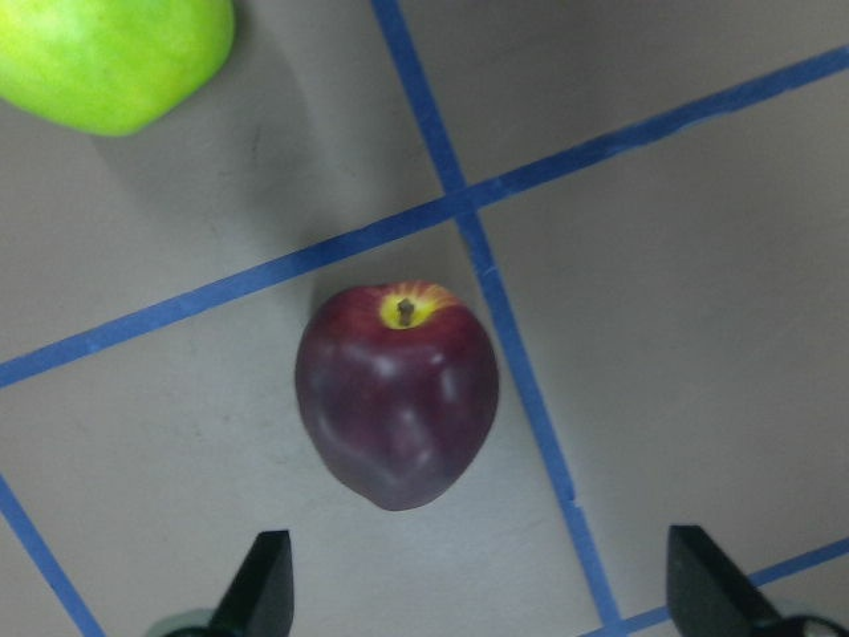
To line up sideways with the green apple at pixel (101, 67), should the gripper move to the left or to the right? -> left
Given a maximum fingertip travel of 3 centimeters, is the red apple at pixel (395, 370) within reach of the gripper? Yes or no? -> No.
If the red apple at pixel (395, 370) were slid to the green apple at pixel (101, 67), which way would it move in the image, down or up? -> up
